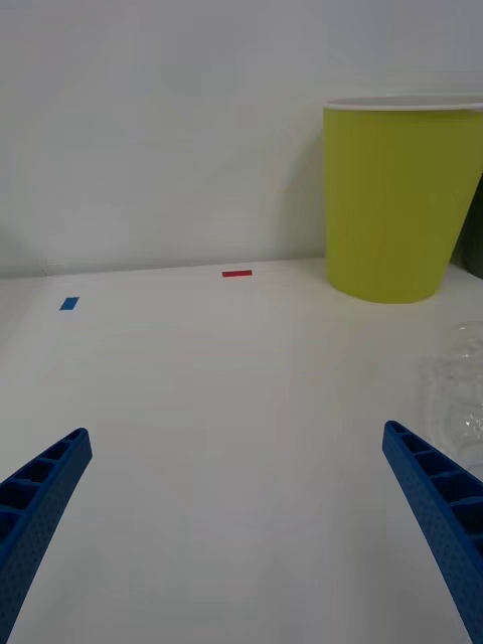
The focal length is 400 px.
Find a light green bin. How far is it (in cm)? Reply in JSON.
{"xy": [398, 196], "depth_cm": 43.5}
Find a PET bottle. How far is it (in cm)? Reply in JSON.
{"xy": [458, 387], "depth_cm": 36.9}
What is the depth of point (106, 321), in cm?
50.7
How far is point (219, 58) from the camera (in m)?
0.51
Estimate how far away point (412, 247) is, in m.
0.47
